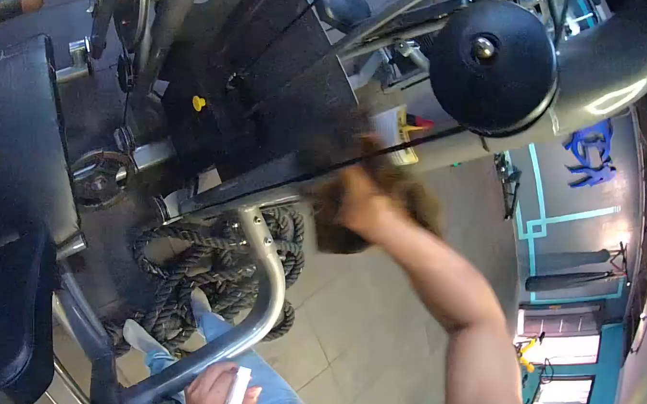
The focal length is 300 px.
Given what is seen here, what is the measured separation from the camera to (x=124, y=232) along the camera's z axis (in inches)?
39.64

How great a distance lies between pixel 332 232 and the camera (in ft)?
1.476

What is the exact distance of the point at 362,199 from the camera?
35.6 centimetres

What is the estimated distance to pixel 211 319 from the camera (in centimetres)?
98.0

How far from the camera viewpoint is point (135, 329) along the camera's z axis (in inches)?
36.73

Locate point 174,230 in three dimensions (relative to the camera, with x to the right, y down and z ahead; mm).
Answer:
(-603, 129, 1105)

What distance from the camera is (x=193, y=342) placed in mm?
1056

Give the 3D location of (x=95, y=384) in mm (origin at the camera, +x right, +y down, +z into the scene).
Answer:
(-684, 623, 599)

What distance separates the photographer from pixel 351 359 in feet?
5.803

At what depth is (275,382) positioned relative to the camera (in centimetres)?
61.0

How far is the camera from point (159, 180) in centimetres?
105.7

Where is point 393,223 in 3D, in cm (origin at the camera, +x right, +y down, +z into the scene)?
(8.5, 2.7, 35.2)

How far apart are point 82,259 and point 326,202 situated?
1098 mm
